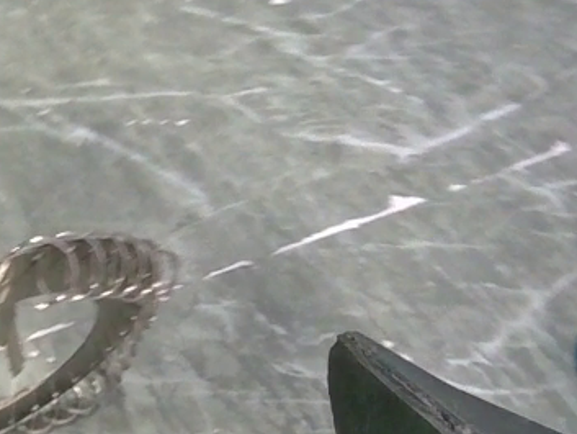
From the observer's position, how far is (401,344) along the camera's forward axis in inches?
14.69

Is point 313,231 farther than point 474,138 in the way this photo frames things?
No

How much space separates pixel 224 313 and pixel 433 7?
11.58 inches

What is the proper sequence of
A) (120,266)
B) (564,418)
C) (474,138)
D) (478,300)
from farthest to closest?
(474,138)
(478,300)
(564,418)
(120,266)

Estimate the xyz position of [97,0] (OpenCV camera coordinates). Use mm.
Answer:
(-128, -145, 468)

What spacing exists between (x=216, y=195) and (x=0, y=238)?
0.121m

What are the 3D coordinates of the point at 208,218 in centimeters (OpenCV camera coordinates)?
(-4.5, 0.1, 39.0)

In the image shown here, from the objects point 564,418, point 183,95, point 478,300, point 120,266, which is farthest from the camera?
point 183,95

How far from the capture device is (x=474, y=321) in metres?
0.391

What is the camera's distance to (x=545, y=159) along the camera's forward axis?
471mm

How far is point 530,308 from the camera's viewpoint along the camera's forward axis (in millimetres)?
404

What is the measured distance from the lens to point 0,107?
0.401 meters

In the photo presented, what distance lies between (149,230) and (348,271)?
109 millimetres

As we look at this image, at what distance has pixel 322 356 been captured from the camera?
0.359 meters

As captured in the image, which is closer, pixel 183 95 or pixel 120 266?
pixel 120 266

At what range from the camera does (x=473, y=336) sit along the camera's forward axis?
386mm

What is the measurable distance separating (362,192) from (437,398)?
0.321 metres

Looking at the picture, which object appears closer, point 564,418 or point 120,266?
point 120,266

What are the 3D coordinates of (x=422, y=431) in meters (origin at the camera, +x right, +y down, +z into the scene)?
(0.018, 0.029, 0.100)

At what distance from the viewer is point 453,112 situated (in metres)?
0.479

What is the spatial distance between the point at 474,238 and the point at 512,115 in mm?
107

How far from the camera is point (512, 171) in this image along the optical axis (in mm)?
461

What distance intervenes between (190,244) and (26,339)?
101 mm
